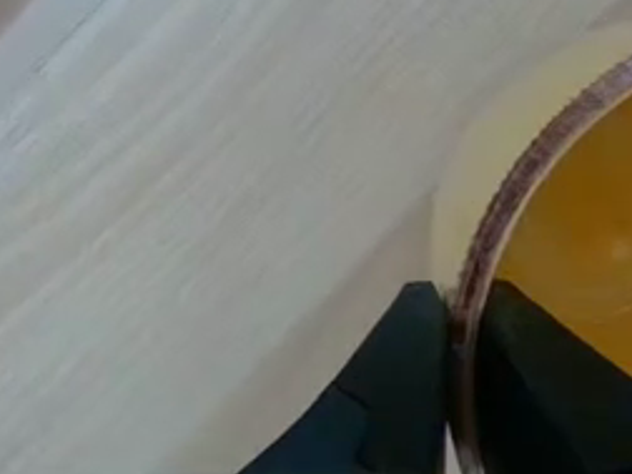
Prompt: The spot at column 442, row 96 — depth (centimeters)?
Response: 20.1 centimeters from the camera.

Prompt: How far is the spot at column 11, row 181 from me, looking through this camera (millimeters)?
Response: Somewhere near 208 millimeters.

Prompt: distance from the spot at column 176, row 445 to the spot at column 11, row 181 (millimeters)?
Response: Close to 80 millimeters.

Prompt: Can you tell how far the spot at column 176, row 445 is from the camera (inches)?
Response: That's 8.7 inches.

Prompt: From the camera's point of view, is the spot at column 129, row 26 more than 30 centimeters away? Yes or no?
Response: No.

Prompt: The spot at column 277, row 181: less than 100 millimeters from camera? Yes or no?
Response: No.

